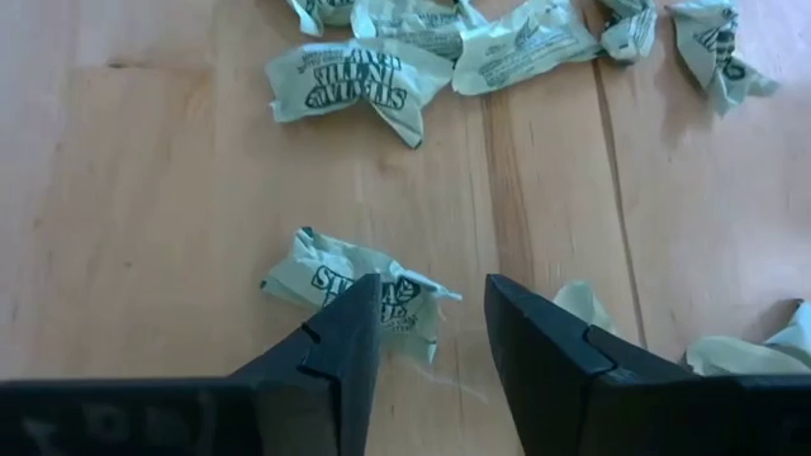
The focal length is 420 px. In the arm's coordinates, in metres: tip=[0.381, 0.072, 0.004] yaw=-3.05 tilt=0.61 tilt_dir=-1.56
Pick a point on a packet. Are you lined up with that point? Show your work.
Packet: at (327, 75)
Going straight down, the gripper lands at: (436, 301)
Error right in the image ≈ -0.033 m
Error up in the image ≈ 0.065 m
Image right, in the arm's axes = (cos(yaw), sin(yaw)) = (cos(-3.05), sin(-3.05)) = (-0.996, -0.091)
Image up, in the arm's axes = (-sin(yaw), cos(yaw)) = (0.091, -0.996)
Move = error right × image right + error up × image up = -0.033 × (-0.996, -0.091) + 0.065 × (0.091, -0.996) = (0.039, -0.062) m
Target = tip + move = (0.381, 0.072) + (0.039, -0.062) = (0.420, 0.010) m
Length of the move = √(0.039² + (-0.062)²) = 0.073 m
Lined up (within 0.02 m)? 0.073 ≥ 0.02, so no
